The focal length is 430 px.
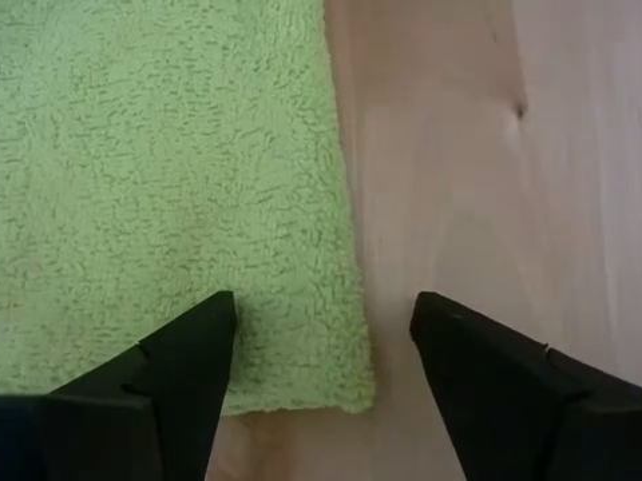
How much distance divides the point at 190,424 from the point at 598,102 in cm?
11.8

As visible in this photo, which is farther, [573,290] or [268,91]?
[268,91]

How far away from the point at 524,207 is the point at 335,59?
0.064 meters

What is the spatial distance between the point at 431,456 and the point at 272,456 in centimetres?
3.6

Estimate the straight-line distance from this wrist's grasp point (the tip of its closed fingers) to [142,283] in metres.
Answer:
0.049

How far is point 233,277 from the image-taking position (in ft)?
0.360

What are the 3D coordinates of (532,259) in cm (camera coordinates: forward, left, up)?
(10.3, -4.8, -0.4)

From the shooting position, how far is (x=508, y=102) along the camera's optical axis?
0.372 ft

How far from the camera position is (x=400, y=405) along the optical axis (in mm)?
102

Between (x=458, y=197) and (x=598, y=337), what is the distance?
43mm

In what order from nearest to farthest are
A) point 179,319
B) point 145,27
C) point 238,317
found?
point 179,319 < point 238,317 < point 145,27

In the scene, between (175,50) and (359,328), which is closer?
(359,328)

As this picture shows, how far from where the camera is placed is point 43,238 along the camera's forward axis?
116mm

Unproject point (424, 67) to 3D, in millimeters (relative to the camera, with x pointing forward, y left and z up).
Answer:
(118, -27, 46)

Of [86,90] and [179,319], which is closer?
[179,319]

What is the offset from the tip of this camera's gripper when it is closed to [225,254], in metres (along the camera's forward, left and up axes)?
(0.001, 0.026, 0.017)

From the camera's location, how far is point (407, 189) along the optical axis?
0.363 feet

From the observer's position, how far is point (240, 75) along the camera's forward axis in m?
0.124

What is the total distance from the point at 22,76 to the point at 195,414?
122 mm

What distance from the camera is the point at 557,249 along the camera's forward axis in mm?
103

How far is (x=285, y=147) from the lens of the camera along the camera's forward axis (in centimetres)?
11.7

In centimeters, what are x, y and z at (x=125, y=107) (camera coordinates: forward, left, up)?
(12.4, 5.8, 3.9)

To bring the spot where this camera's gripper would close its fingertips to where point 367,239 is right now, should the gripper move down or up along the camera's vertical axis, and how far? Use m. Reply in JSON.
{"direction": "up", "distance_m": 0.020}

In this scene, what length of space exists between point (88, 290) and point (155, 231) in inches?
0.94

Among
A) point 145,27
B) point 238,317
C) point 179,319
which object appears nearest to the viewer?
point 179,319

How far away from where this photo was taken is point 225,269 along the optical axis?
110mm

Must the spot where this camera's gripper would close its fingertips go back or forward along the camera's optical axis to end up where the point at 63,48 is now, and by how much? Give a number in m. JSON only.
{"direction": "forward", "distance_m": 0.021}
